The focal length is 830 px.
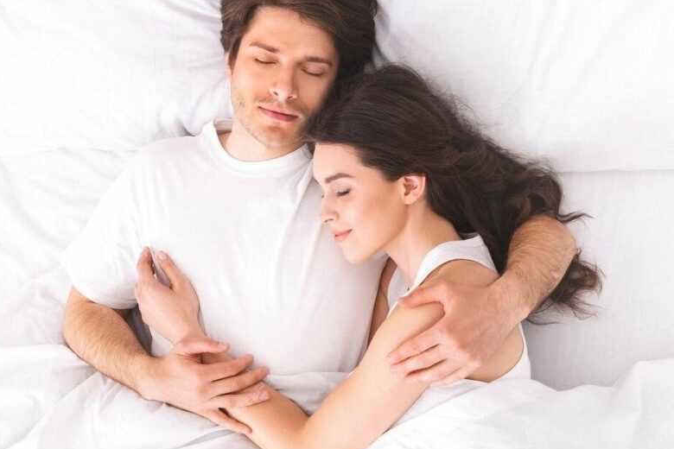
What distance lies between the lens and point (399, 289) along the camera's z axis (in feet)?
6.05

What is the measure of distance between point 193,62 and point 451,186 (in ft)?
2.31

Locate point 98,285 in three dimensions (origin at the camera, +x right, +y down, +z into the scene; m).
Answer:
(-0.54, 0.14, 1.91)

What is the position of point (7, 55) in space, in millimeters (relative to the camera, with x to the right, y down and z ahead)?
(-797, -409, 2035)

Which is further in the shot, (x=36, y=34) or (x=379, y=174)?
(x=36, y=34)

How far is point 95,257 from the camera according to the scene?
75.0 inches

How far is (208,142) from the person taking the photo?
195 centimetres

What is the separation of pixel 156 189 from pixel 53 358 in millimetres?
428

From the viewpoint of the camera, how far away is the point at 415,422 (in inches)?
61.2

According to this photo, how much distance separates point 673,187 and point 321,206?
2.74 feet

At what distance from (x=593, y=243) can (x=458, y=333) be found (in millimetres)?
585

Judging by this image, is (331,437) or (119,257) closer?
(331,437)

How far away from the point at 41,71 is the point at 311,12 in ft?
2.26

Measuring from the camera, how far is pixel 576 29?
178 cm

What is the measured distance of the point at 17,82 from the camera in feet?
6.68

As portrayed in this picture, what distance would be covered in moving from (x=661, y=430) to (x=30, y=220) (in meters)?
1.54

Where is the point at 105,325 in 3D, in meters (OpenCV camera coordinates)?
(-0.51, 0.23, 1.87)

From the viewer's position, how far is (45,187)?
2.13m

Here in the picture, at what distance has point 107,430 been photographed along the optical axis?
1676 mm

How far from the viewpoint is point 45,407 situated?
67.8 inches
